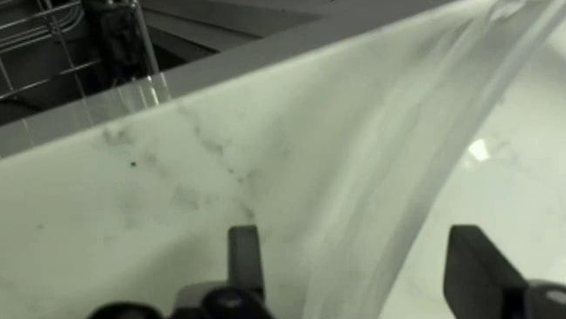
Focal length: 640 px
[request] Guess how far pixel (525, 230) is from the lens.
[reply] About 230 mm.
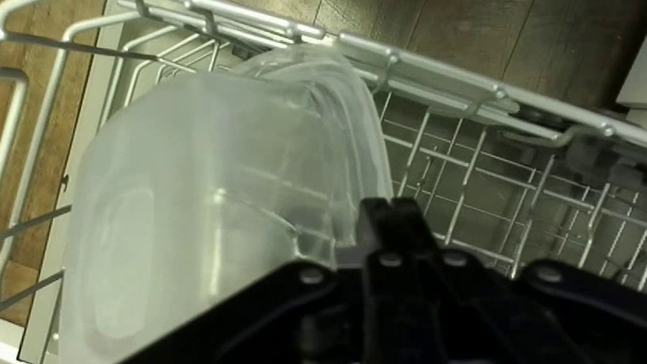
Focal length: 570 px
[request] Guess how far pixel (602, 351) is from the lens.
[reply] About 114 mm.
